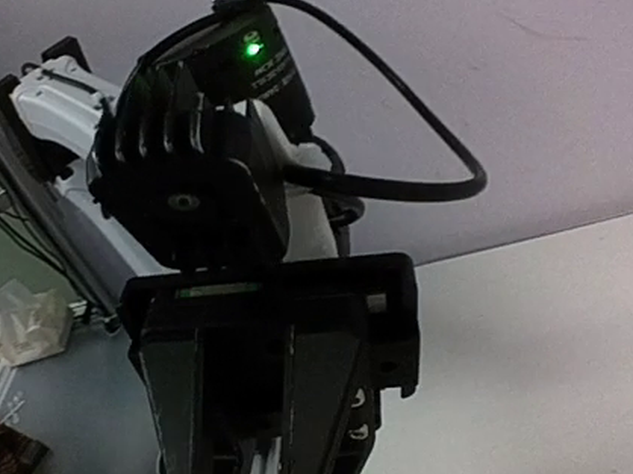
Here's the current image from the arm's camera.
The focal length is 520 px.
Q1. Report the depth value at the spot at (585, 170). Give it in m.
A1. 0.631 m.

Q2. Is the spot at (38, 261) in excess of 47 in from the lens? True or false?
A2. False

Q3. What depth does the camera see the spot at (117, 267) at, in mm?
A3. 749 mm or so.

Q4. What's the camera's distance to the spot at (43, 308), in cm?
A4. About 77.0 cm from the camera.

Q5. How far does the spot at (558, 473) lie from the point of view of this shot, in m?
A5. The depth is 0.426 m.

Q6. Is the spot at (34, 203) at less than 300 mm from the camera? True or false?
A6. False

